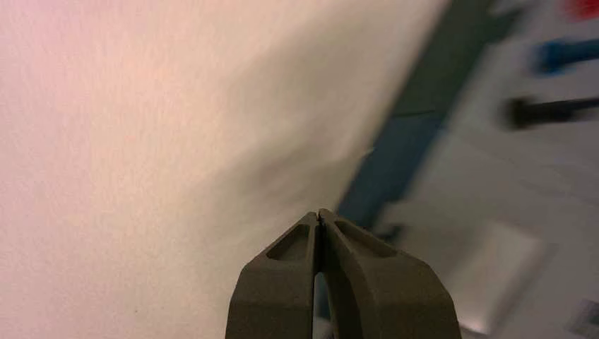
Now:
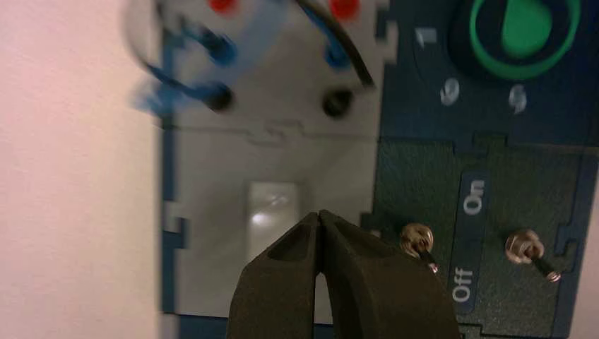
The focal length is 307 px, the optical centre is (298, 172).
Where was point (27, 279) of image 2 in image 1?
[37, 267]
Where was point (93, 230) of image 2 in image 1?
[114, 220]
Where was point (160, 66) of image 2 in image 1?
moved
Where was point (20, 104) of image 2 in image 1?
[39, 70]
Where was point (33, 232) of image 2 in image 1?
[46, 217]
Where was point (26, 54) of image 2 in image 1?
[50, 12]
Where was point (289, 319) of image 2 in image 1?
on the gripper
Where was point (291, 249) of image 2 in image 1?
on the gripper
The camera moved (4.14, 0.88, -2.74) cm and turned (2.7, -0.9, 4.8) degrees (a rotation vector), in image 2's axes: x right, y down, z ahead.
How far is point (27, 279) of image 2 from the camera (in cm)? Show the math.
In image 1: (37, 267)
Lens distortion: small
Corrected for the turn = (37, 267) rotated by (-2.7, 0.9, -4.8) degrees = (50, 303)
Parallax in y = 303 − 279 = 24 px
Pixels from centre = 303 − 172 = 131 px
Depth = (focal length × move down − pixels from centre × move ahead) / parallax = (307 × 0.88 − 131 × (-2.74)) / 24 = (270.16 − (-358.94)) / 24 = 629.1 / 24 = 26.2 cm
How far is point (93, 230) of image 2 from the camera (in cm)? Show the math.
In image 1: (114, 220)
Lens distortion: small
Corrected for the turn = (114, 220) rotated by (-2.7, 0.9, -4.8) degrees = (124, 250)
Parallax in x = 124 − 93 = 31 px
Pixels from centre = 124 − 298 = -174 px
Depth = (focal length × move right − pixels from centre × move ahead) / parallax = (307 × 4.14 − (-174) × (-2.74)) / 31 = (1270.98 − 476.76) / 31 = 794.22 / 31 = 25.6 cm
